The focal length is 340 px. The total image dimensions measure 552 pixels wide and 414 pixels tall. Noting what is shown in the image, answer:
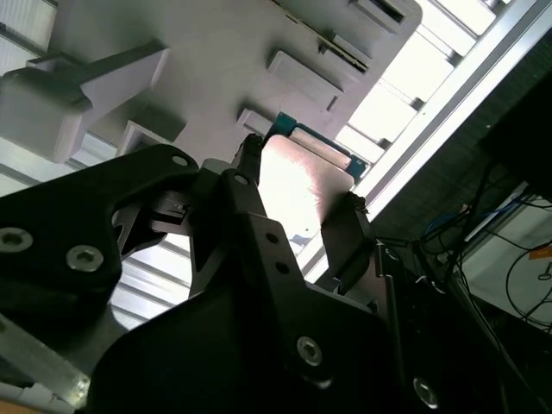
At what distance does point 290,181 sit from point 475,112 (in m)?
1.178

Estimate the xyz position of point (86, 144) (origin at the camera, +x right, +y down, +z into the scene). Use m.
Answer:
(-0.162, -0.052, 0.293)

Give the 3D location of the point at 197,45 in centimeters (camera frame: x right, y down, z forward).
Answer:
(-5.6, -11.5, 24.4)

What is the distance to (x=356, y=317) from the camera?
0.271 feet

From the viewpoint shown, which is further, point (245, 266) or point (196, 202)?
point (196, 202)

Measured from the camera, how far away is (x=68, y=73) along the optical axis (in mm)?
145

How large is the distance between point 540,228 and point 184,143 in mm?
1313

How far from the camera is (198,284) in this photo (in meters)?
0.097

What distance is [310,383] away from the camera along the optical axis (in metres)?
0.057

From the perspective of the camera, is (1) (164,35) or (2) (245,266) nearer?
(2) (245,266)

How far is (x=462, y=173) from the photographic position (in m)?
1.213

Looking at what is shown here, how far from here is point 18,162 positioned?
0.989ft

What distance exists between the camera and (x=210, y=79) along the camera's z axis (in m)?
0.256

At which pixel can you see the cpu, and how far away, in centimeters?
(302, 185), 15.2 centimeters

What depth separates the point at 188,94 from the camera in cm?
26.2

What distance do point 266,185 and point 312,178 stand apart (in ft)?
0.067

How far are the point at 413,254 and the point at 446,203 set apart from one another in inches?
9.10
